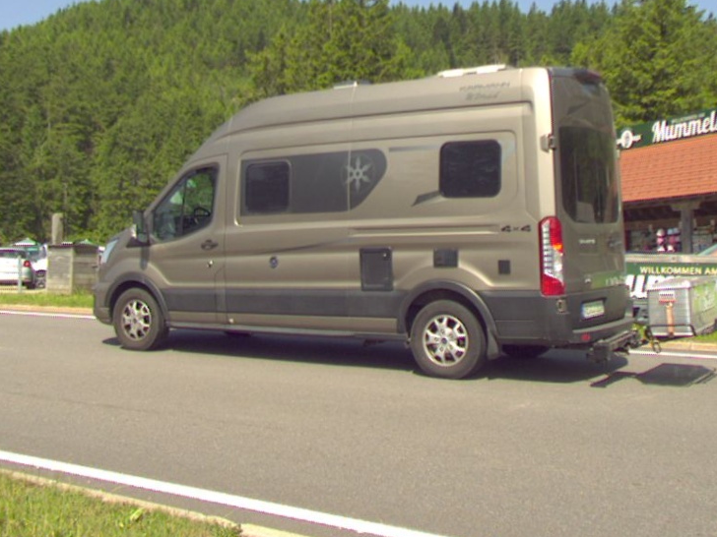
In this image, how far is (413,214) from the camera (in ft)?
28.8

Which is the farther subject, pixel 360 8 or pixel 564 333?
pixel 360 8

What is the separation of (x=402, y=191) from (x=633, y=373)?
8.75 ft

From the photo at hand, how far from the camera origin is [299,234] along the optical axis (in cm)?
936

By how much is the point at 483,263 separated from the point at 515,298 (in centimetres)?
46

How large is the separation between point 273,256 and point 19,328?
5746 mm

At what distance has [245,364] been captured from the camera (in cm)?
987

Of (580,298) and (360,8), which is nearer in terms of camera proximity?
(580,298)

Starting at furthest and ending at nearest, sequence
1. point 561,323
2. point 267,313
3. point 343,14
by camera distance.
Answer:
1. point 343,14
2. point 267,313
3. point 561,323

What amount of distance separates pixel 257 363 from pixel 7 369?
244 centimetres

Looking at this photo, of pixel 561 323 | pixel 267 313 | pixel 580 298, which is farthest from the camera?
pixel 267 313

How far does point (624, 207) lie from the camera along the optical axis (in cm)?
783

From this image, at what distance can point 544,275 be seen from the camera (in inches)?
321

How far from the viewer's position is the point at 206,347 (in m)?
10.2

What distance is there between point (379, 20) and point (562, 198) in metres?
63.3

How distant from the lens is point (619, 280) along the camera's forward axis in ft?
25.8

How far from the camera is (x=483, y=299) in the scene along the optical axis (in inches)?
332

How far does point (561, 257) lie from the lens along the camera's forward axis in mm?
8103

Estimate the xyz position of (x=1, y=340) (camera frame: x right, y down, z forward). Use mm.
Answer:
(-4419, 871, 11996)

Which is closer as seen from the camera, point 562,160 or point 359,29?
point 562,160

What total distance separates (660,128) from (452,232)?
191cm

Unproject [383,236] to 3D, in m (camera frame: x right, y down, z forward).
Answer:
(0.23, -0.28, 8.88)

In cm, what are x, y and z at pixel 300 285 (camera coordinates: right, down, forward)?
(-56, 15, 944)
